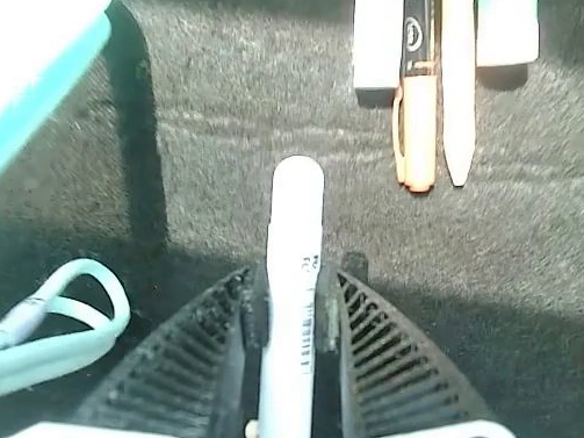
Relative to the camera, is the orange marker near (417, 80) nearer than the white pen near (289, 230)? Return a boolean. False
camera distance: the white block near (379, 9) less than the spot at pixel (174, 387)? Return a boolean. False
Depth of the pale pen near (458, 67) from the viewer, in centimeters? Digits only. 20
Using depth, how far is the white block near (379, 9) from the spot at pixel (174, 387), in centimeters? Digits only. 16
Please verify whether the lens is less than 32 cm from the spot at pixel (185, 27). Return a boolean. True
